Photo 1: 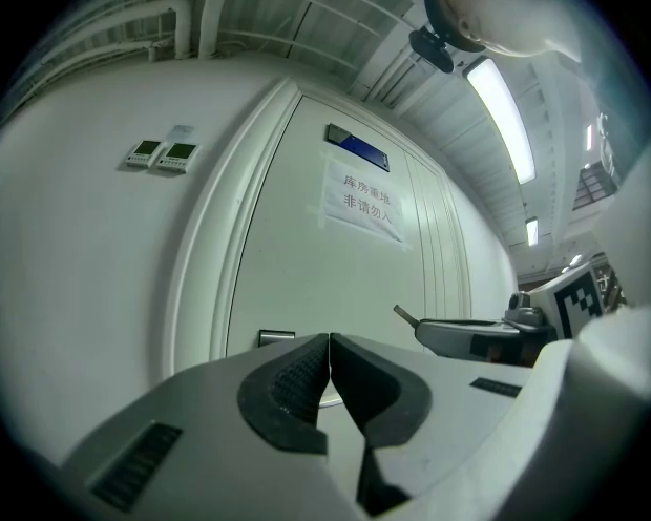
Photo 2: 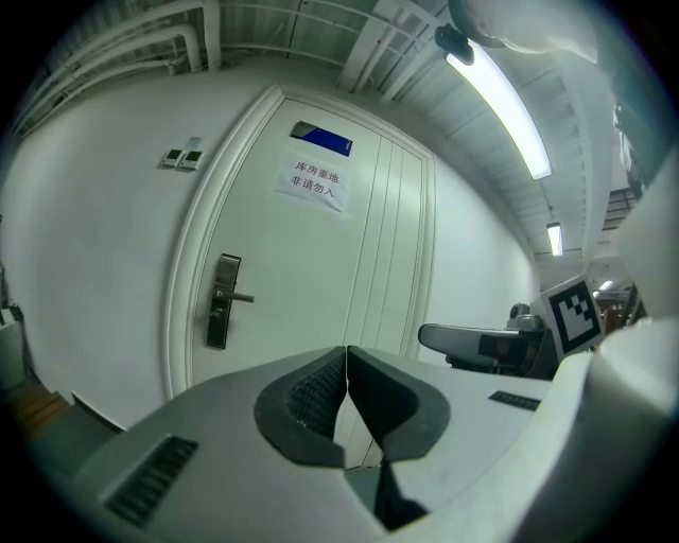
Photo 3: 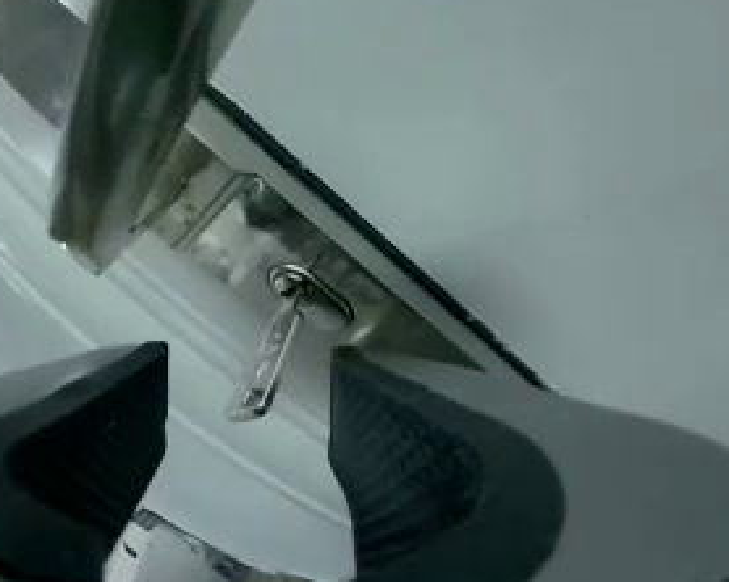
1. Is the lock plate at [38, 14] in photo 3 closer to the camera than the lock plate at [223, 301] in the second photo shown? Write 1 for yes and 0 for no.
1
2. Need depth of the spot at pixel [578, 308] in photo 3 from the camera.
Approximately 144 millimeters
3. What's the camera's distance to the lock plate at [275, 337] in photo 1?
Approximately 276 millimeters
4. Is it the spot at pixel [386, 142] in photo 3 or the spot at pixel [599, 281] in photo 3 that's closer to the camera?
The spot at pixel [386, 142] in photo 3
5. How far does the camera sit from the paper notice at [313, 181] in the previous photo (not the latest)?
Approximately 608 millimeters
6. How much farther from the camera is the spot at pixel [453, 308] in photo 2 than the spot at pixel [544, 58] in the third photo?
754 millimeters
